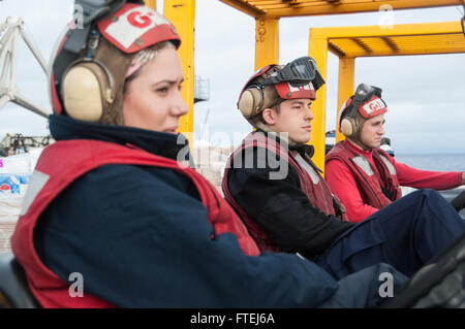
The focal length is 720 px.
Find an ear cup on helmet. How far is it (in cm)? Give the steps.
Location: (86, 91)
Edges: (86, 120), (87, 62)
Apparent size = √((87 − 86)² + (120 − 62)²) = 58 px
Physical size ≈ 11.1 cm
Depth = focal length × physical size / apparent size = 720 × 11.1 / 58 = 137.8 cm
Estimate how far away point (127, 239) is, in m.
1.281
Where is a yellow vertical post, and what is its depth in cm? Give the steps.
Location: (320, 98)
Edges: (318, 35), (321, 169)
Apparent size = √((321 − 318)² + (169 − 35)²) = 134 px
Physical size ≈ 57.2 cm
Depth = focal length × physical size / apparent size = 720 × 57.2 / 134 = 307.3 cm
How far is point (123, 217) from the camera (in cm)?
128.5
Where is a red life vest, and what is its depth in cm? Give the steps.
Location: (69, 170)
Edges: (16, 228), (212, 187)
Apparent size = √((212 − 16)² + (228 − 187)²) = 200 px
Physical size ≈ 36.9 cm
Depth = focal length × physical size / apparent size = 720 × 36.9 / 200 = 132.8 cm
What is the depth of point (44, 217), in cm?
132.6
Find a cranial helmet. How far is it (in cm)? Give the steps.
Location: (278, 87)
Edges: (238, 106), (317, 69)
Apparent size = √((317 − 238)² + (106 − 69)²) = 87 px
Physical size ≈ 25.5 cm
Depth = focal length × physical size / apparent size = 720 × 25.5 / 87 = 211.0 cm
